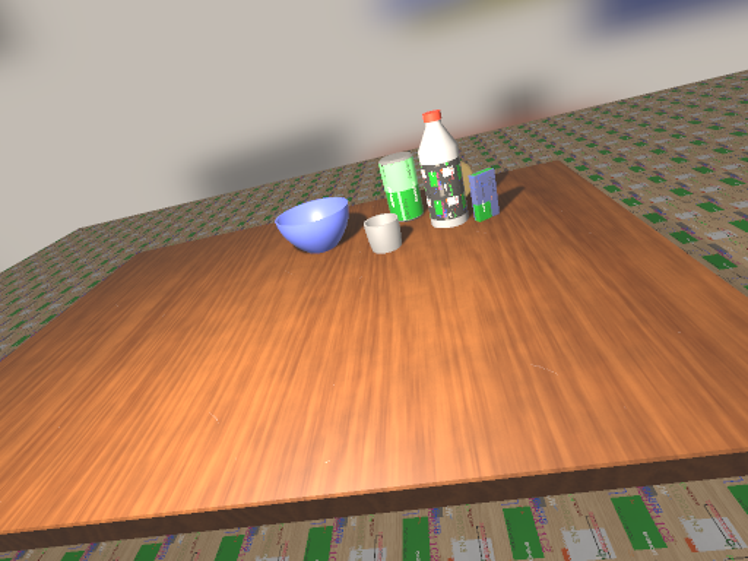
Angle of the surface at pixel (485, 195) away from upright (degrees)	0°
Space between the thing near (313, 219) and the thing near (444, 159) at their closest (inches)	5.6 inches
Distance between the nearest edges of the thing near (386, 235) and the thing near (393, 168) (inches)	2.9 inches
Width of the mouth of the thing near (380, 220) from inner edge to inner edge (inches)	2.1 inches
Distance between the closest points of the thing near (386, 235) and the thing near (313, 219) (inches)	1.9 inches
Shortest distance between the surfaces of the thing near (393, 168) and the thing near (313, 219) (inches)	3.1 inches
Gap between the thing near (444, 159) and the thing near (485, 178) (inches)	0.6 inches
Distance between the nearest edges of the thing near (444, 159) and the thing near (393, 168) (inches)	1.4 inches
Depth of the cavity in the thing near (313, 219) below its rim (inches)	2.7 inches
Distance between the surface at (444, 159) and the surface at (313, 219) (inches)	11.7 inches
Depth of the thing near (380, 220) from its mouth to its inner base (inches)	1.9 inches
